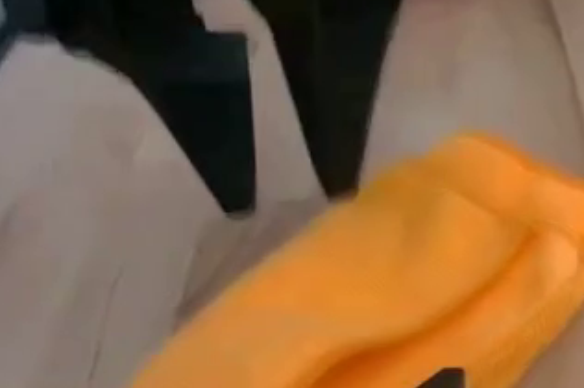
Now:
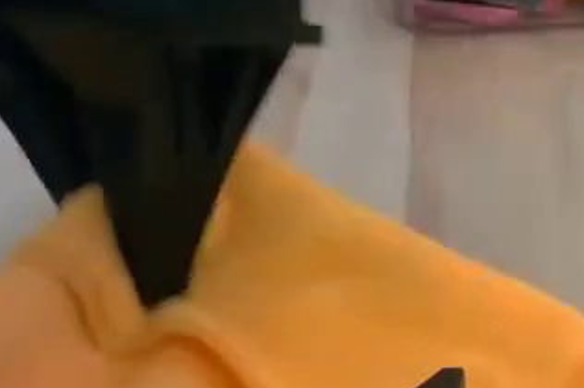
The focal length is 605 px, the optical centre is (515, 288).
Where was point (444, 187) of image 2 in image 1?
hidden
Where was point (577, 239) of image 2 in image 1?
[445, 136]
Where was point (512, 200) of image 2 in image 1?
[402, 114]
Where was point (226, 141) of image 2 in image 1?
moved
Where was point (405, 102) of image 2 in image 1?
hidden
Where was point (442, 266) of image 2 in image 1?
hidden
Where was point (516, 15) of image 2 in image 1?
out of view
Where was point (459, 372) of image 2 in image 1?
on the gripper
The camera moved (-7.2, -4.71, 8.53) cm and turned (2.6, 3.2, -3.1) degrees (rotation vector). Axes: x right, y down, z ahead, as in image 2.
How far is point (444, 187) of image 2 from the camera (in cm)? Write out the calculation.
Match in image 1: hidden, so can't triangulate
Estimated depth ~ 23.5 cm
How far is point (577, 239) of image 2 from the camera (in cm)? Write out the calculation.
Match in image 1: (445, 136)
Lens distortion: small
Corrected for the turn = (445, 136) rotated by (-2.6, -3.2, 3.1) degrees = (419, 159)
Shift in x = 419 - 577 = -158 px
Pixels from centre = 419 - 515 = -96 px
Depth = (focal length * move right - pixels from centre * move ahead) / shift = (605 * (-7.2) - (-96) * 8.53) / (-158) = (-4356 - (-818.88)) / (-158) = -3537.12 / (-158) = 22.4 cm
